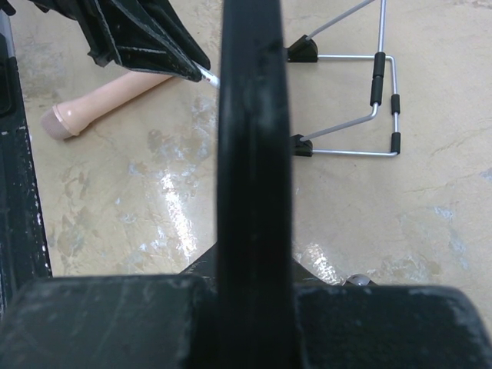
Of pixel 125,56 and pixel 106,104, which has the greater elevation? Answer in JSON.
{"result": "pixel 125,56"}

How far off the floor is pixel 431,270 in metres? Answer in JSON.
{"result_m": 0.000}

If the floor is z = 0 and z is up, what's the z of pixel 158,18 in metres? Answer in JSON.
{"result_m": 0.170}

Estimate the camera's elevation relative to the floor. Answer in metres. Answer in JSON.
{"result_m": 0.348}

